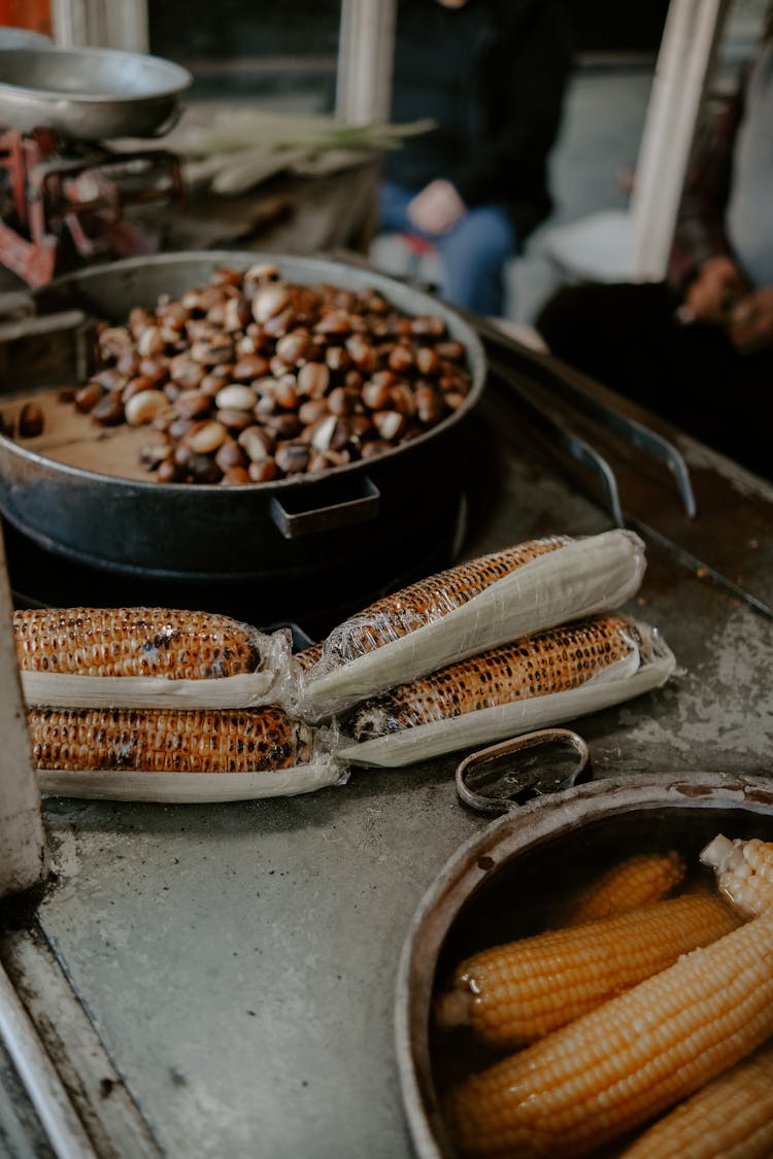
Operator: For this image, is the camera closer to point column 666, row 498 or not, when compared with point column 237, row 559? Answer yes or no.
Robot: No
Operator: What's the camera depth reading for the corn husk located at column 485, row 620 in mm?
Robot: 792
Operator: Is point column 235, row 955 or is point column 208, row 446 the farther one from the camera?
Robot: point column 208, row 446
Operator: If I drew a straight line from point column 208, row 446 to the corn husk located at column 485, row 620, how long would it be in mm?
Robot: 209
